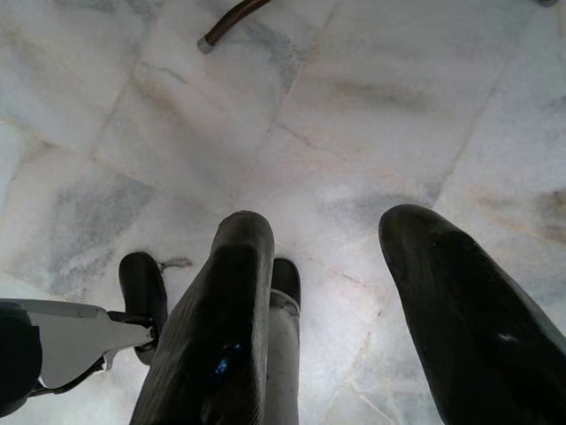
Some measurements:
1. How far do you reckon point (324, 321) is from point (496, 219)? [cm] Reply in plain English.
In the real scene, point (324, 321) and point (496, 219) are separated by 35.9cm, point to point.
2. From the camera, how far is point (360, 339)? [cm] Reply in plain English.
The depth of point (360, 339) is 62.4cm.
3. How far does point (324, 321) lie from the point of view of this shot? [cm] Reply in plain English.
Seen from the camera, point (324, 321) lies at a depth of 62.8cm.
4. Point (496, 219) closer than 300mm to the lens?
No
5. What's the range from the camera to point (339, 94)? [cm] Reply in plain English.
From where the picture was taken, point (339, 94) is about 65.3cm away.
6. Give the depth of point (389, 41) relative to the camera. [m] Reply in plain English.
From the lens, point (389, 41) is about 0.657m away.
